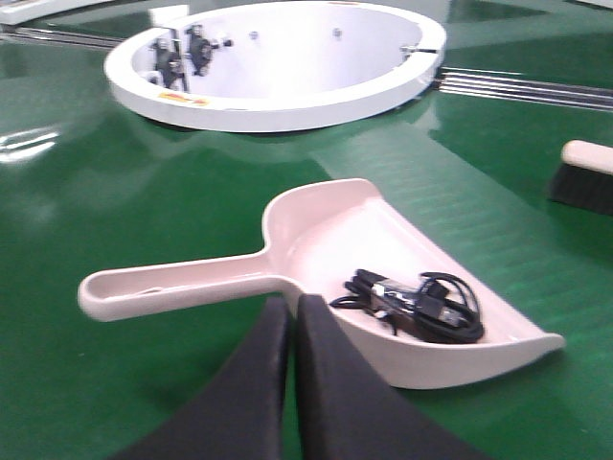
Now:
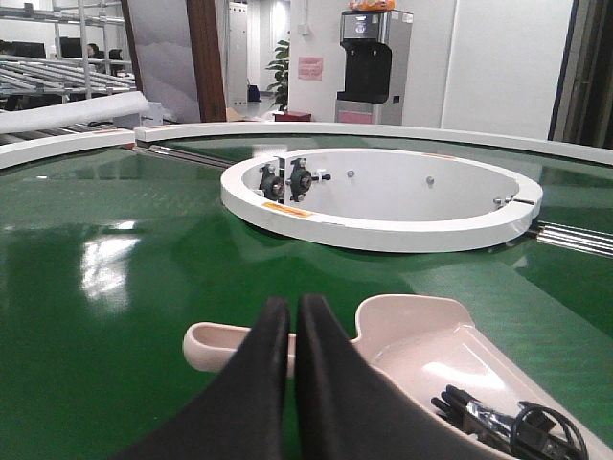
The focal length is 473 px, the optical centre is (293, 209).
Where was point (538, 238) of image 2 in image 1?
[442, 87]
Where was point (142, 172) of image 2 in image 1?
[13, 68]
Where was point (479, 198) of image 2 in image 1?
[387, 47]
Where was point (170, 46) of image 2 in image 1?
out of view
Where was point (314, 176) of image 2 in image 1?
[214, 45]
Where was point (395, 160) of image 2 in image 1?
[299, 14]
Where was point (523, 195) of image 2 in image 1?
[426, 42]
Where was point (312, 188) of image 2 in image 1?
[215, 58]
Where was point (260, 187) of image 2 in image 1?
[155, 67]
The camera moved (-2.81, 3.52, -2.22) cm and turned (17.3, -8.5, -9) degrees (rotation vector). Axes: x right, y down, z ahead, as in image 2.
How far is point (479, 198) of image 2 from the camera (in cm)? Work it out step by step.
In image 1: (387, 47)
Lens distortion: small
Corrected for the turn = (387, 47) rotated by (-17.3, 8.5, 9) degrees = (469, 214)
Parallax in y = 214 - 198 = 16 px
Pixels from centre = 214 - 209 = 5 px
Depth = (focal length * move down - pixels from centre * move ahead) / parallax = (473 * 3.52 - 5 * (-2.22)) / 16 = (1664.96 - (-11.1)) / 16 = 1676.06 / 16 = 104.8 cm
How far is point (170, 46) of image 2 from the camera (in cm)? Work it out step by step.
In image 1: out of view, so can't triangulate
Depth by eye ~ 200.4 cm
